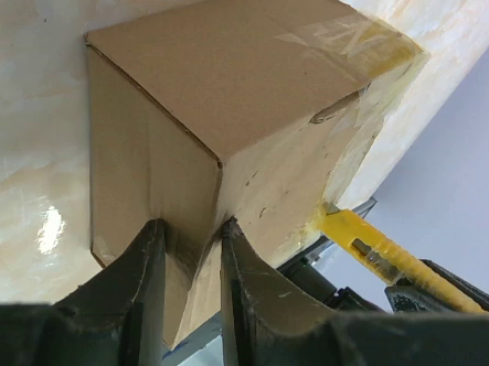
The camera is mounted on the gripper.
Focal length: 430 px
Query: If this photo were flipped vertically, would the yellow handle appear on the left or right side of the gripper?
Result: right
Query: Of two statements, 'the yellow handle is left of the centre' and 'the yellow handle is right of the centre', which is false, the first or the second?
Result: the first
